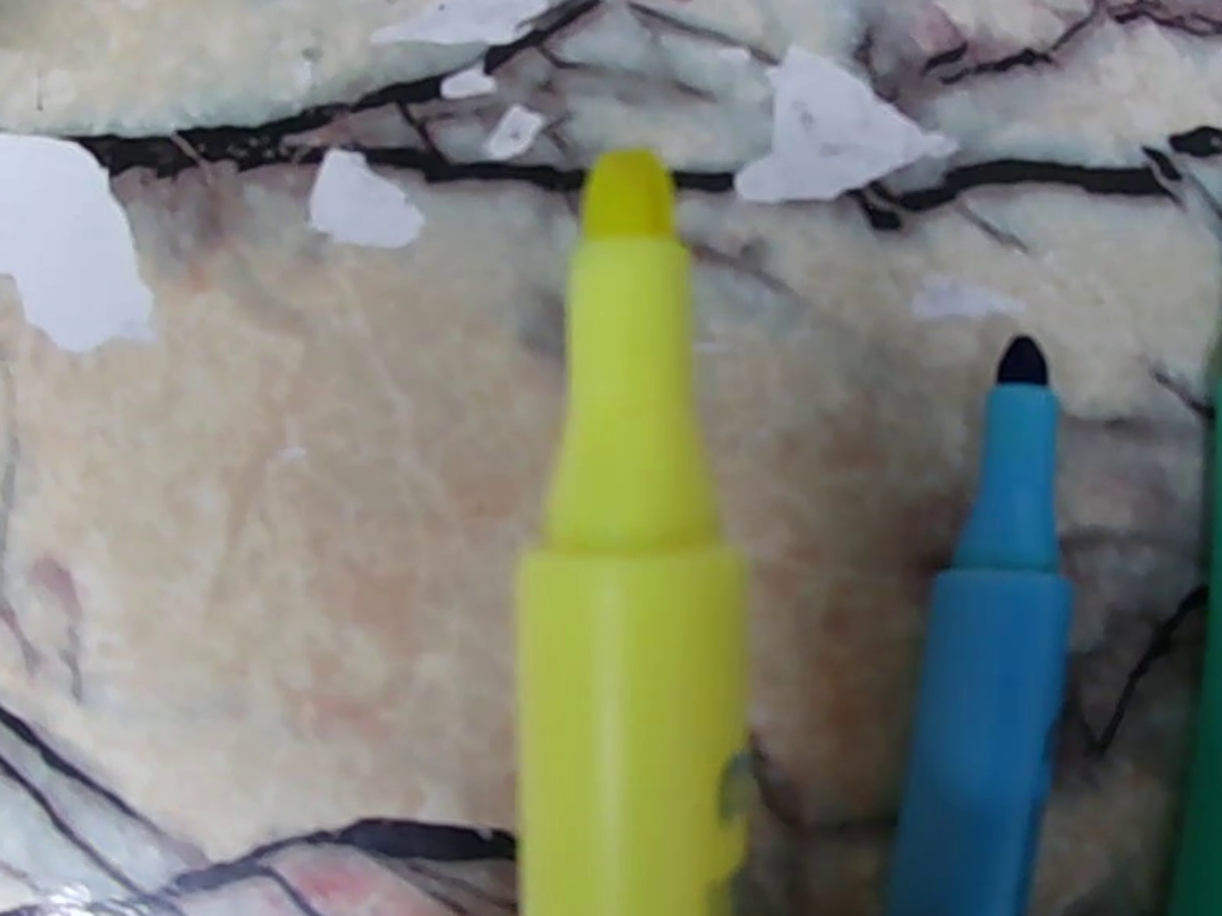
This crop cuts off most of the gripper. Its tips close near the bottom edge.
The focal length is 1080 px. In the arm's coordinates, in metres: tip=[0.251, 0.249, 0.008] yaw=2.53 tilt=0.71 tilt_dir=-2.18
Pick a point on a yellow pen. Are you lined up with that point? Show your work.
Yellow pen: pixel (633, 607)
Going straight down, the gripper lands at: (666, 884)
Offset right in the picture ≈ -0.002 m
Offset up in the picture ≈ 0.027 m
Picture right, in the arm's axes = (cos(yaw), sin(yaw)) = (cos(2.53), sin(2.53)) = (-0.819, 0.574)
Picture up, in the arm's axes = (-sin(yaw), cos(yaw)) = (-0.574, -0.819)
Move = offset right × picture right + offset up × picture up = -0.002 × (-0.819, 0.574) + 0.027 × (-0.574, -0.819) = (-0.014, -0.023) m
New position = tip + move = (0.251, 0.249) + (-0.014, -0.023) = (0.237, 0.226) m
Distance to move = √((-0.014)² + (-0.023)²) = 0.027 m
Lined up (within 0.02 m)? 0.027 ≥ 0.02, so no
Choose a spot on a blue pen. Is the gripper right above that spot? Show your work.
Blue pen: pixel (985, 673)
Going straight down, the gripper lands at: (666, 884)
Offset right in the picture ≈ 0.031 m
Offset up in the picture ≈ 0.019 m
Picture right, in the arm's axes = (cos(yaw), sin(yaw)) = (cos(2.53), sin(2.53)) = (-0.819, 0.574)
Picture up, in the arm's axes = (-sin(yaw), cos(yaw)) = (-0.574, -0.819)
Move = offset right × picture right + offset up × picture up = 0.031 × (-0.819, 0.574) + 0.019 × (-0.574, -0.819) = (-0.036, 0.002) m
New position = tip + move = (0.251, 0.249) + (-0.036, 0.002) = (0.215, 0.251) m
Distance to move = √((-0.036)² + 0.002²) = 0.036 m
Lined up (within 0.02 m)? 0.036 ≥ 0.02, so no
